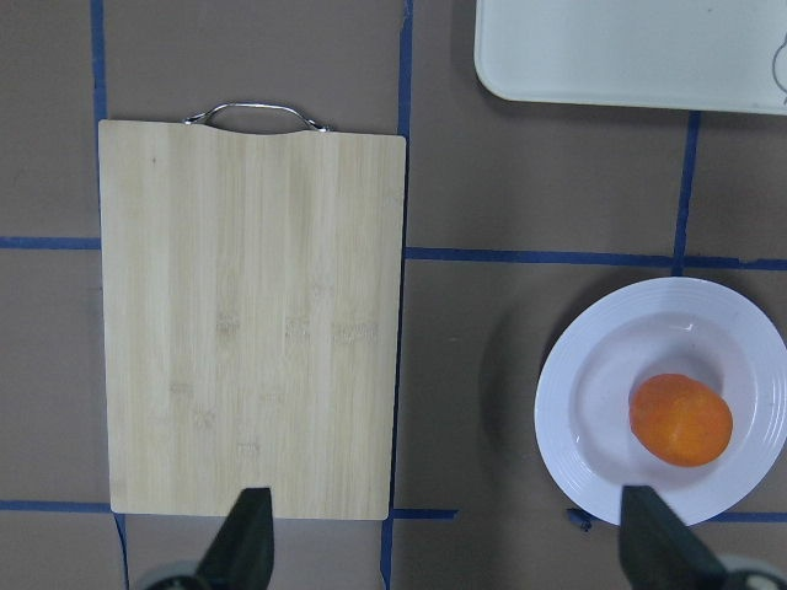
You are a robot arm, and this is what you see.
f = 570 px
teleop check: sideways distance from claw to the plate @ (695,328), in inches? right 9.4 in
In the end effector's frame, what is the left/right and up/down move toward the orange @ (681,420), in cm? right 20.5 cm, down 6.9 cm
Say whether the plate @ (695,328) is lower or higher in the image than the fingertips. higher
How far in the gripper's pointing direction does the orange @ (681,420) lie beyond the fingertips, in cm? ~27.4 cm
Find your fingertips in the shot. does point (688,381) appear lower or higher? higher
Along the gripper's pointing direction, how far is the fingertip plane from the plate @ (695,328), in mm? ~326 mm
